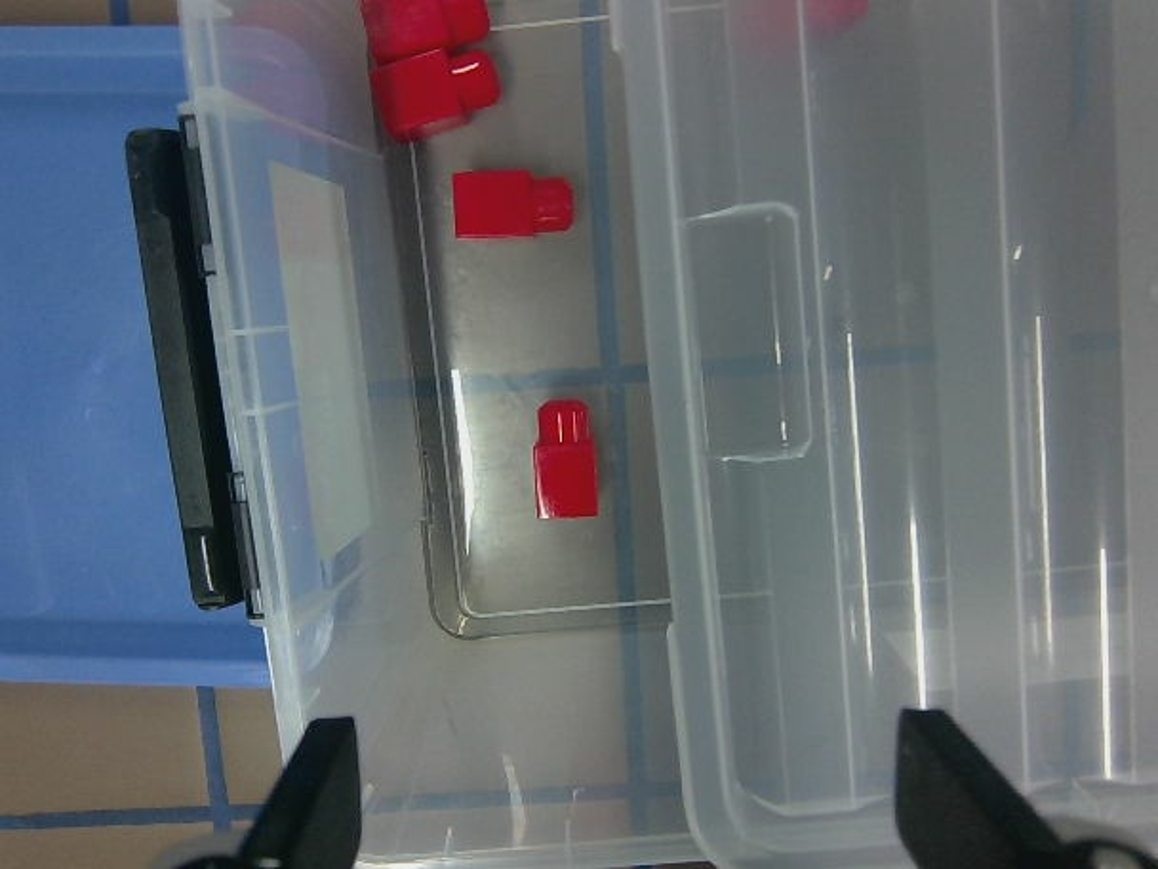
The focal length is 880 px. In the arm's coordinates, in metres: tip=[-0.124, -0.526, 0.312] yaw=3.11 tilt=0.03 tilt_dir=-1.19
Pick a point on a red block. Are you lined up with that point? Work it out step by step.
Red block: pixel (562, 458)
Going straight down, the gripper lands at: (589, 481)
Offset right in the image ~ -0.013 m
Offset up in the image ~ 0.013 m
Image right, in the arm's axes = (cos(yaw), sin(yaw)) = (cos(3.11), sin(3.11)) = (-1.000, 0.032)
Image up, in the arm's axes = (-sin(yaw), cos(yaw)) = (-0.032, -1.000)
Move = offset right * image right + offset up * image up = -0.013 * (-1.000, 0.032) + 0.013 * (-0.032, -1.000) = (0.013, -0.013) m
Goal = tip + move = (-0.124, -0.526) + (0.013, -0.013) = (-0.111, -0.539) m
Length of the move = sqrt(0.013**2 + (-0.013)**2) = 0.018 m
Lined up (within 0.02 m)? 0.018 < 0.02, so yes
